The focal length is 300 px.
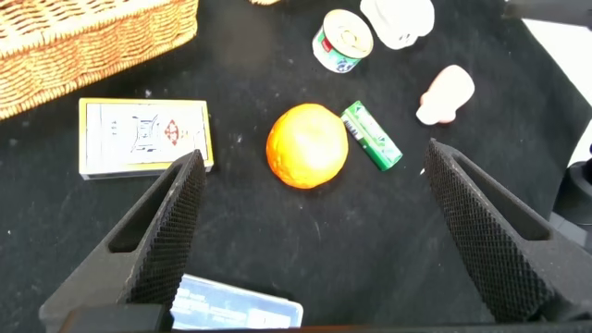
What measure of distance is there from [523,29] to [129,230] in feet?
2.570

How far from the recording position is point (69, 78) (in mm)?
231

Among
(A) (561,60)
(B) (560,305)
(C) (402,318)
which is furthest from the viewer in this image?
(A) (561,60)

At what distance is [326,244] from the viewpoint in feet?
0.922

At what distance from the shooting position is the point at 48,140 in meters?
0.227

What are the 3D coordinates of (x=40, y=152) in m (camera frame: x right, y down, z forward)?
(-0.188, -0.010, 0.222)

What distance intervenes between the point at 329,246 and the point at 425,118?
0.213m

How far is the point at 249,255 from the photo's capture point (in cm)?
25.3

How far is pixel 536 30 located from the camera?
608mm

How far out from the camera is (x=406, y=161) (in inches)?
14.05

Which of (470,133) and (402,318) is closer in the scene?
(402,318)

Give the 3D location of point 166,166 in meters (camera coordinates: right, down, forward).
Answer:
(-0.098, 0.001, 0.236)

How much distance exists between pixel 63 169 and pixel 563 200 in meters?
0.650

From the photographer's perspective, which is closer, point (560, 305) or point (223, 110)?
point (560, 305)

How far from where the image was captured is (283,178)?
0.264 metres

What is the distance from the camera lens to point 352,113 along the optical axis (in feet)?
1.081

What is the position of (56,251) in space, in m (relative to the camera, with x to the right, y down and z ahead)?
(-0.163, 0.060, 0.207)

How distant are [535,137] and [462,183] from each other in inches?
20.73

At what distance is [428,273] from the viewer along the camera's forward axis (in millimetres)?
316

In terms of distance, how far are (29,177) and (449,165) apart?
269mm

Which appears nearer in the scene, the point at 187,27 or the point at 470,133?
the point at 187,27

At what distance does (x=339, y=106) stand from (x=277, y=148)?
130 millimetres

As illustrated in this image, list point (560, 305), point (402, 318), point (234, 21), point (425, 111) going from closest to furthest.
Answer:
point (560, 305)
point (402, 318)
point (234, 21)
point (425, 111)
